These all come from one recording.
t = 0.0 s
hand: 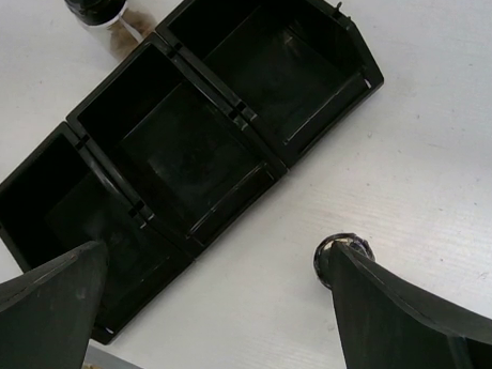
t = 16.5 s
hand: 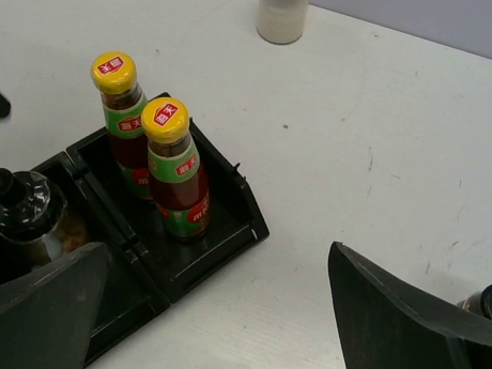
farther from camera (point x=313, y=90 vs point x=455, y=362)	point x=313, y=90
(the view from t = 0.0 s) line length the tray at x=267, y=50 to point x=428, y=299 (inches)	16
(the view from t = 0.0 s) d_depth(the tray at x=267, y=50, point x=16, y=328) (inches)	15
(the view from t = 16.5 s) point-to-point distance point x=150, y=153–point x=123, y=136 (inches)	2
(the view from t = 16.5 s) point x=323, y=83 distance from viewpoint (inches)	22
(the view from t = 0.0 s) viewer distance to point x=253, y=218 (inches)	16
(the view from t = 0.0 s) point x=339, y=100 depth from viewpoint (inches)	15
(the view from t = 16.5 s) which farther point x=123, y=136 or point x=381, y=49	point x=381, y=49
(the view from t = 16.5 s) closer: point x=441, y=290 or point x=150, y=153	point x=150, y=153
